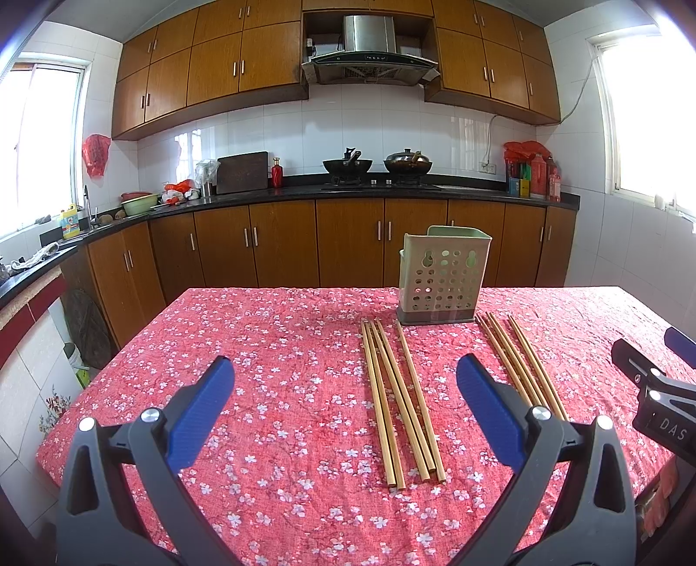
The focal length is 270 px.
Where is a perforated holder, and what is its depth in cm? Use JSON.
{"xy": [442, 281], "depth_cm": 38.5}
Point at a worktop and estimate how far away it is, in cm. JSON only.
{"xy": [261, 348], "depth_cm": 35.9}
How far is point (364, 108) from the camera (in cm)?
170.9
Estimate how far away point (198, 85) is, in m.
1.247
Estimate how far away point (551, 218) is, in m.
1.466
